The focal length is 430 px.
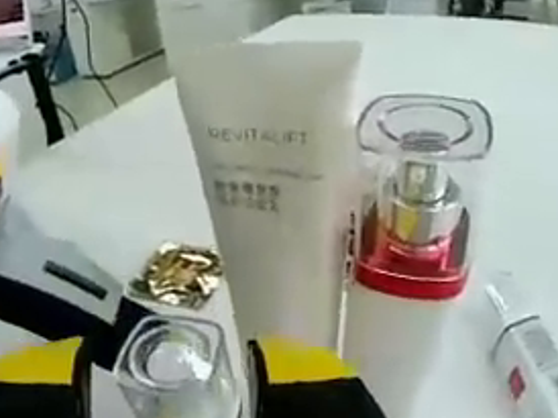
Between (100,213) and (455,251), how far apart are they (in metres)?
0.352

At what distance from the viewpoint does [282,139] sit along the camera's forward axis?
0.125 m

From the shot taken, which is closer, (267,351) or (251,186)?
(267,351)

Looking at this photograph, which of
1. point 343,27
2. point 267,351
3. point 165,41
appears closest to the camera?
point 267,351

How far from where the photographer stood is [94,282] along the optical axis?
15.6 cm

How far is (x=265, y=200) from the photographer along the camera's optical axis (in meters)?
0.137

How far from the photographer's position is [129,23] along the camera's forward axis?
3387 millimetres

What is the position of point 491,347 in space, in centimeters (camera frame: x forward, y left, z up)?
(23.3, -13.4, -8.6)

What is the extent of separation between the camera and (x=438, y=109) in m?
0.120

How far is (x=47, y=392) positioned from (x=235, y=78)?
96 mm

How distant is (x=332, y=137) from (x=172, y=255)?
0.798 ft

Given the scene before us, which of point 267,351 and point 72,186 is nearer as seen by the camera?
point 267,351

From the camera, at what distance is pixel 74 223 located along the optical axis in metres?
0.382

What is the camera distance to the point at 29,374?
0.254ft

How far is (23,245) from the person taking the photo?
13.9 centimetres

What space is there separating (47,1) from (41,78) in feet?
11.399

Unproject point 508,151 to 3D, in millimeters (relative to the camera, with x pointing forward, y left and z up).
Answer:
(409, -247, 50)

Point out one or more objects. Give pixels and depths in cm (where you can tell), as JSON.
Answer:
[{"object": "red-and-black label", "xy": [538, 380]}, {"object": "thick transparent cap", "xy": [182, 390]}, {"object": "crumpled gold foil wrapper", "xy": [182, 276], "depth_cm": 31.4}]
